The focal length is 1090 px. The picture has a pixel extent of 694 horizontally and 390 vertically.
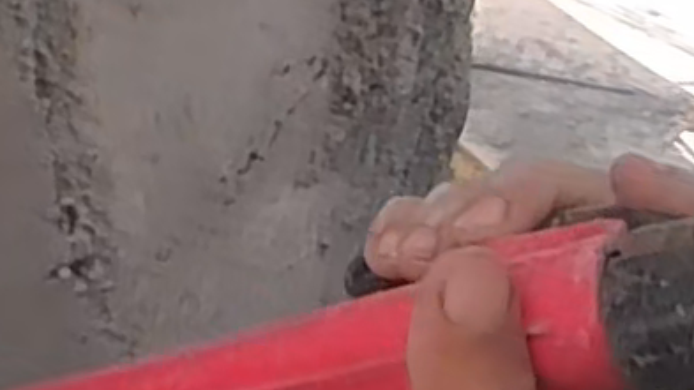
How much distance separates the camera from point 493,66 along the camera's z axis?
1.810m

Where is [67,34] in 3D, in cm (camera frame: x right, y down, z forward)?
(-14.7, -8.4, 58.4)

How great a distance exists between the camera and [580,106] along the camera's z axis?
1.699 metres

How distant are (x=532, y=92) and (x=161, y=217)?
1106mm

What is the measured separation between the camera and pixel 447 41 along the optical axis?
3.427ft

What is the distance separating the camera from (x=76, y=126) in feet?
2.035

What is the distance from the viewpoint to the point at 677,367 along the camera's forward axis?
0.646ft

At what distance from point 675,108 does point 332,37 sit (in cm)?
96.1

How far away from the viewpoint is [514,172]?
265mm

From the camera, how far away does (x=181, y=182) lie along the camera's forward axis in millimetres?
739

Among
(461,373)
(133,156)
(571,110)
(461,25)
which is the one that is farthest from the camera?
(571,110)

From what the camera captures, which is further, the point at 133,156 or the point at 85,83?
the point at 133,156

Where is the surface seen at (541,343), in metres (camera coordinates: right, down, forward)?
(0.038, 0.029, 0.213)

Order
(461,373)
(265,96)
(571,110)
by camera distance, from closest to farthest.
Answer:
(461,373) → (265,96) → (571,110)

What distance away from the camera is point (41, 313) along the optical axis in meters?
0.666

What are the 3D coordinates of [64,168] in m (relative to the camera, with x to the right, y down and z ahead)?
(-0.160, -0.015, 0.625)

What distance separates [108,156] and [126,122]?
23 mm

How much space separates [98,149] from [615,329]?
485 mm

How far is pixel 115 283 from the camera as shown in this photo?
2.305 feet

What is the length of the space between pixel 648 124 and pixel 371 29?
0.874 m

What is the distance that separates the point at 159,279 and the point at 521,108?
41.79 inches

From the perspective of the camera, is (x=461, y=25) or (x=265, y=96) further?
(x=461, y=25)
